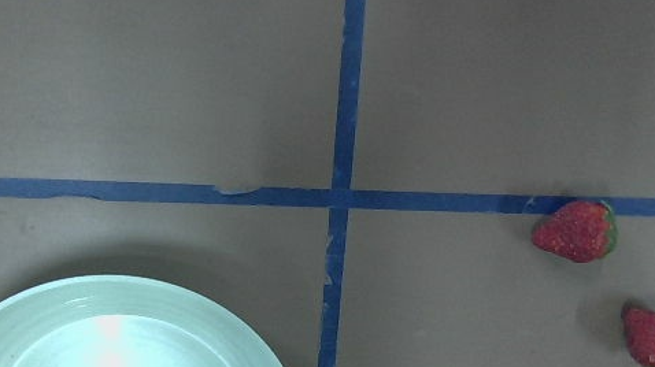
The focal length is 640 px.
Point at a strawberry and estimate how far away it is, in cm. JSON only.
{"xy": [577, 232], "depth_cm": 31.5}
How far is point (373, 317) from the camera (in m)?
0.346
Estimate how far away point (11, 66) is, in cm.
29.9
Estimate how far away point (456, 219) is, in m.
0.334
